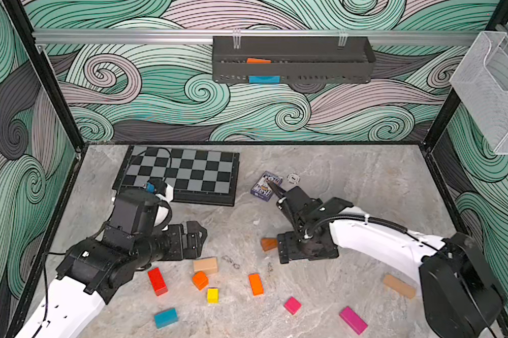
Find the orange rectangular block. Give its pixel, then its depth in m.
(255, 280), 0.924 m
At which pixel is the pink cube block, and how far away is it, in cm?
(292, 305), 88.6 cm
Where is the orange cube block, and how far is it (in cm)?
(200, 279), 91.0 cm
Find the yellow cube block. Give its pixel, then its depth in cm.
(213, 295), 87.9 cm
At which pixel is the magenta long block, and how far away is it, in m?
(355, 322), 0.858 m
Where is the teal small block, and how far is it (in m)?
(162, 318), 0.868 m
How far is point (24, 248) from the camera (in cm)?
97.1
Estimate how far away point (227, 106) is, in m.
1.169
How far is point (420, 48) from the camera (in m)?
1.016
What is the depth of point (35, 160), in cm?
103.2
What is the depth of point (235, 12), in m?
0.933
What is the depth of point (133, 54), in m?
1.032
